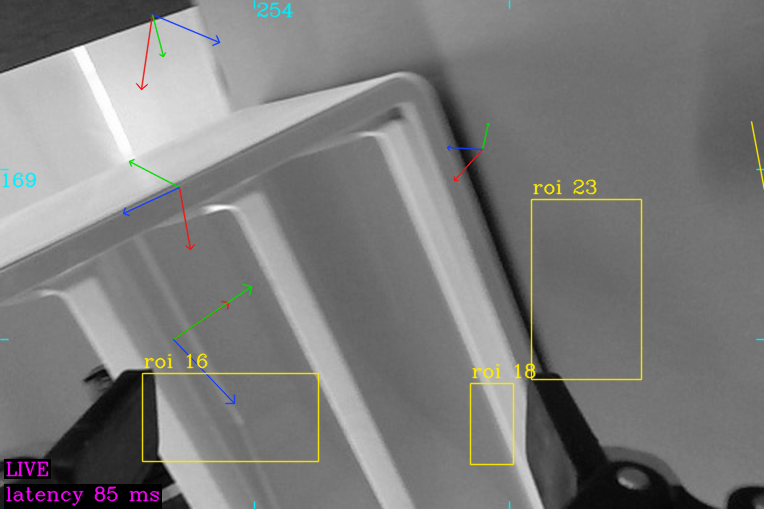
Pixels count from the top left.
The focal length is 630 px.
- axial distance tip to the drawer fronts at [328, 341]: 8.9 centimetres
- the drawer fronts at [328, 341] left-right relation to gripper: left
